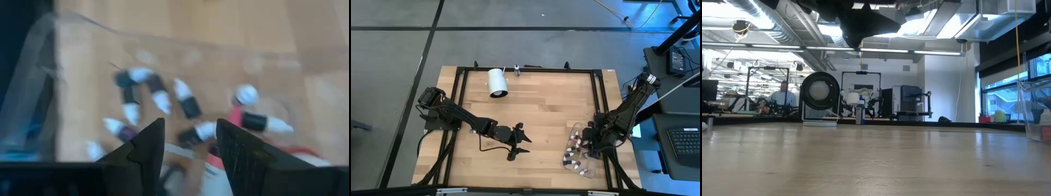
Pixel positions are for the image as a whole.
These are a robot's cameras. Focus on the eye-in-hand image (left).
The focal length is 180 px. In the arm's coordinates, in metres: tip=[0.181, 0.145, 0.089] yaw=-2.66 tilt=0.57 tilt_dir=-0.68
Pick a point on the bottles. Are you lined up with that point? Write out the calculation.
Bottles: pixel (185, 103)
Where the gripper would land: (202, 126)
Gap right in the image ≈ -0.020 m
Gap up in the image ≈ 0.026 m
Image right, in the arm's axes = (cos(yaw), sin(yaw)) = (cos(-2.66), sin(-2.66)) = (-0.886, -0.463)
Image up, in the arm's axes = (-sin(yaw), cos(yaw)) = (0.463, -0.886)
Move = gap right · image right + gap up · image up = -0.020 · (-0.886, -0.463) + 0.026 · (0.463, -0.886) = (0.030, -0.014) m
Goal = tip + move = (0.181, 0.145) + (0.030, -0.014) = (0.211, 0.131) m
Distance to move = √(0.030² + (-0.014)²) = 0.033 m
Lined up (within 0.02 m)? 0.033 ≥ 0.02, so no
